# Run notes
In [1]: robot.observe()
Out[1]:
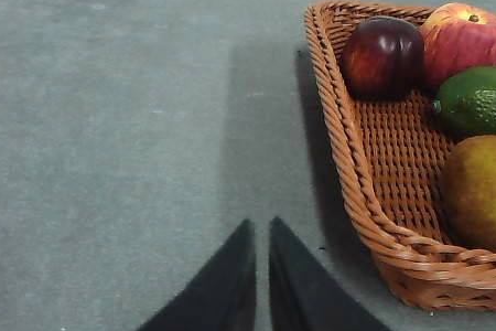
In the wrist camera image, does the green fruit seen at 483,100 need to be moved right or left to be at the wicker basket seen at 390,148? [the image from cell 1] left
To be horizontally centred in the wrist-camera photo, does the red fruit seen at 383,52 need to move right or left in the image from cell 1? left
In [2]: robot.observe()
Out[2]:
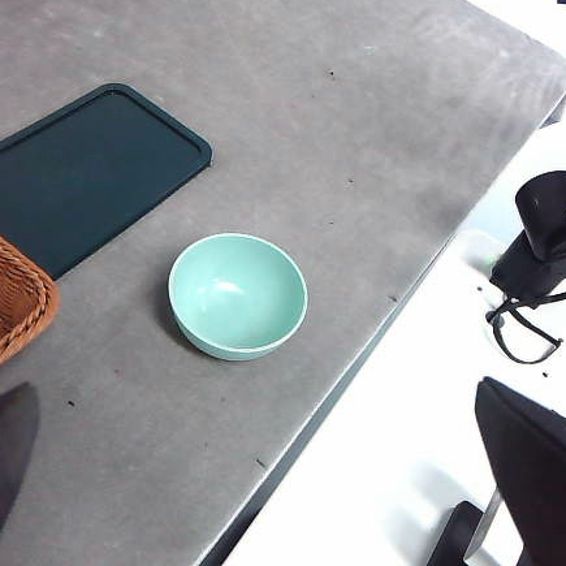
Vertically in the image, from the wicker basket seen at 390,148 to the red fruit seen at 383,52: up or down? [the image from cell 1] up
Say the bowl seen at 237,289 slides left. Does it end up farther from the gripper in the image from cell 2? yes
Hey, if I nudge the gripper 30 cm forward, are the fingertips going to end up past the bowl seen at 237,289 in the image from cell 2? no
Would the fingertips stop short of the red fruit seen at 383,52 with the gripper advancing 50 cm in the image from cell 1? no
